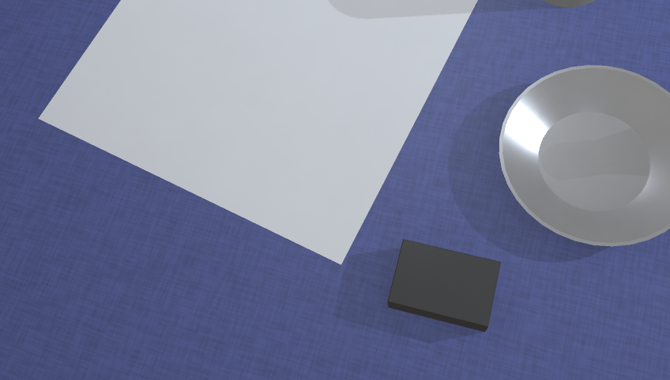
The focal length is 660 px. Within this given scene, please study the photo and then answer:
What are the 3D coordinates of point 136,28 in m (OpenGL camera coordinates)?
(-0.207, 0.168, -0.686)

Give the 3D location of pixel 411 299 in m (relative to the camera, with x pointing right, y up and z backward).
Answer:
(0.061, -0.088, -0.532)

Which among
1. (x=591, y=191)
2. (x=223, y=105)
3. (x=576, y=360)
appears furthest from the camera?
(x=223, y=105)

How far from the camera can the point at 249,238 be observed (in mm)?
593

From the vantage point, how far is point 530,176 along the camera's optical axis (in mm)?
574

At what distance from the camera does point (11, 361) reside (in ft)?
1.895

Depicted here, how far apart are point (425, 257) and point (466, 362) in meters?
0.090

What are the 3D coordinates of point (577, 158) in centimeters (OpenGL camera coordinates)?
(21.4, 2.7, -58.0)

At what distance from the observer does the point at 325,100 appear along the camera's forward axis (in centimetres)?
63.2

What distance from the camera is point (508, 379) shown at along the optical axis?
52.7 centimetres

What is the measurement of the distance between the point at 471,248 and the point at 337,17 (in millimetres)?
269

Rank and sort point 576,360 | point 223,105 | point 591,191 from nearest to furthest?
point 576,360 < point 591,191 < point 223,105

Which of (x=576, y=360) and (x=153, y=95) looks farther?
(x=153, y=95)

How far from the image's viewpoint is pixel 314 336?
556 millimetres

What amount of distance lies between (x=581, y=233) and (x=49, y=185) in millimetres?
487

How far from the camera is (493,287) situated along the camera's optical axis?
0.528 meters

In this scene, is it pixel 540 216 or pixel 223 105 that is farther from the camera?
pixel 223 105

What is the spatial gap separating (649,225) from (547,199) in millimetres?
82

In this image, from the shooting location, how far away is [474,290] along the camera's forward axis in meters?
0.529

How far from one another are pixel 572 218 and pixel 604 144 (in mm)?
79

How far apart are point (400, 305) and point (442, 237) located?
7.7 cm

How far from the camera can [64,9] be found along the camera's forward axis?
27.76 inches
